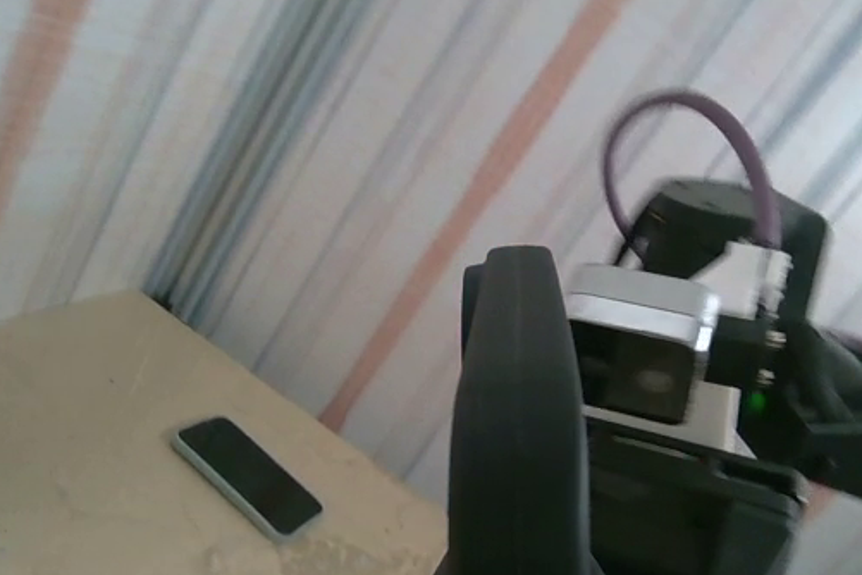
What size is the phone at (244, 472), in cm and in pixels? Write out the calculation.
Actual span ≈ 14.6 cm
Opposite edges: (194, 426), (303, 528)
Span in the image = √((303 - 194)² + (528 - 426)²) = 149 px
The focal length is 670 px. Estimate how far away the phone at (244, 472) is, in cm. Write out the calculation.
Depth = focal length × actual span / span in the image = 670 × 14.6 / 149 = 65.7 cm
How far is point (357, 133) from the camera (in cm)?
77.3
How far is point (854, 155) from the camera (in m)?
0.698
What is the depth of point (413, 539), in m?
0.723
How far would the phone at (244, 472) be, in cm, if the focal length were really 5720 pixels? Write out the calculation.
Depth = focal length × actual span / span in the image = 5720 × 14.6 / 149 = 560.5 cm
